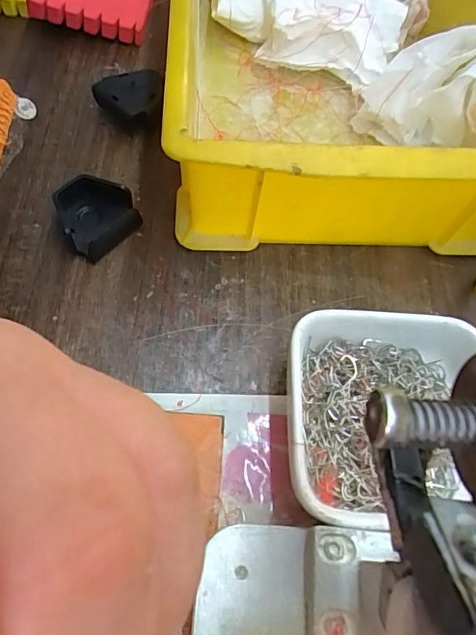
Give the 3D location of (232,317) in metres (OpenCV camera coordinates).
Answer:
(-0.003, 0.000, 0.229)

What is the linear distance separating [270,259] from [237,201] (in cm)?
4.5

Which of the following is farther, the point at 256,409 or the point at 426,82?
the point at 426,82

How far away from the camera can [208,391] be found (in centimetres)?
21.1

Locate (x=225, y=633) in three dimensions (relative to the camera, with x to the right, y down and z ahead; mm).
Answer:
(-4, 101, 156)

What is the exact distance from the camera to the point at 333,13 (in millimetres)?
270

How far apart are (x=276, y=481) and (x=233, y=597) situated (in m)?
0.048

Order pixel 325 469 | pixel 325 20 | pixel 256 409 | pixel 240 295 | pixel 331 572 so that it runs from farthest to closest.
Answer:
pixel 325 20
pixel 240 295
pixel 256 409
pixel 325 469
pixel 331 572

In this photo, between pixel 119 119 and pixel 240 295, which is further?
pixel 119 119

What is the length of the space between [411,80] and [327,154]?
11.0 centimetres

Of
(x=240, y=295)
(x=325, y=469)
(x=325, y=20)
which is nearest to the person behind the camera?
(x=325, y=469)

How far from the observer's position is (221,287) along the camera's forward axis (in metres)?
0.234

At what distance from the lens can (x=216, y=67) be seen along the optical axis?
0.304 m

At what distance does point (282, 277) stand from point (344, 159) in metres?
0.076

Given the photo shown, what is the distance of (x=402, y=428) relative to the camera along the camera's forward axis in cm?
7.5

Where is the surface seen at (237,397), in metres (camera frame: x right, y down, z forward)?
(0.000, 0.035, 0.210)

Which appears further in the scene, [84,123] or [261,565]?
[84,123]

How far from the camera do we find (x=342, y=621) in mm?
152

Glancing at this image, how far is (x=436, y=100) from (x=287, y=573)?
23.4cm

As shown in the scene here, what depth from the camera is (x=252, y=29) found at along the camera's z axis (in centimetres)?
30.3

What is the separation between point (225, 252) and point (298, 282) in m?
0.040

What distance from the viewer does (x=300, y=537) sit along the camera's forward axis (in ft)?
0.557

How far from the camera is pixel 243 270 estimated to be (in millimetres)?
240
